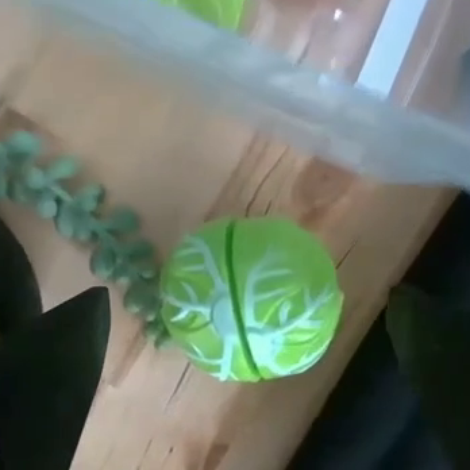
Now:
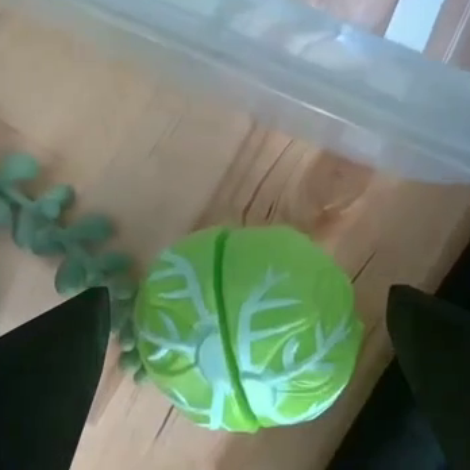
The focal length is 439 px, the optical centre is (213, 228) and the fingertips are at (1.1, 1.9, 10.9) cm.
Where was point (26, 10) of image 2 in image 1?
[66, 40]
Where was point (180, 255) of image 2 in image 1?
[198, 238]
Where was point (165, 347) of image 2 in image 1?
[186, 309]
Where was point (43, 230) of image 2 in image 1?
[81, 221]
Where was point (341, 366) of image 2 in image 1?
[325, 323]
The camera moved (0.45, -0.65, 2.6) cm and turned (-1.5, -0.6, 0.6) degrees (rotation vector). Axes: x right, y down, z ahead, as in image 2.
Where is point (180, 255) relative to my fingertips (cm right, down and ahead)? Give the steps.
Same point in image 1: (198, 238)
Lens distortion: small
Without the rotation = (198, 238) rotated by (1.5, 0.6, -0.6) degrees = (203, 227)
Disparity in y = 227 - 255 = -28 px
Pixels from centre = 227 - 228 = -1 px
Depth = (focal length * move down - pixels from centre * move ahead) / disparity = (439 * (-0.65) - (-1) * 2.6) / (-28) = (-285.35 - (-2.6)) / (-28) = -282.75 / (-28) = 10.1 cm
Right of the camera = (x - centre x) * depth / focal length = (180 - 213) * 10.1 / 439 = -0.8 cm
Down from the camera = (y - centre y) * depth / focal length = (255 - 228) * 10.1 / 439 = 0.6 cm
From the fingertips = (right, down, depth) - fingertips = (-0.8, 0.6, 10.1) - (1.1, 1.9, 10.9) = (-1.9, -1.3, -0.8) cm
Between the fingers? maybe
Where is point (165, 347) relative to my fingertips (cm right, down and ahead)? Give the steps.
Same point in image 1: (186, 309)
Lens distortion: small
Without the rotation = (186, 309) rotated by (1.5, 0.6, -0.6) degrees = (192, 297)
Disparity in y = 297 - 347 = -50 px
Pixels from centre = 297 - 228 = 69 px
Depth = (focal length * move down - pixels from centre * move ahead) / disparity = (439 * (-0.65) - 69 * 2.6) / (-50) = (-285.35 - 179.4) / (-50) = -464.75 / (-50) = 9.3 cm
Right of the camera = (x - centre x) * depth / focal length = (165 - 213) * 9.3 / 439 = -1.0 cm
Down from the camera = (y - centre y) * depth / focal length = (347 - 228) * 9.3 / 439 = 2.5 cm
From the fingertips = (right, down, depth) - fingertips = (-1.0, 2.5, 9.3) - (1.1, 1.9, 10.9) = (-2.1, 0.6, -1.6) cm
Between the fingers? maybe
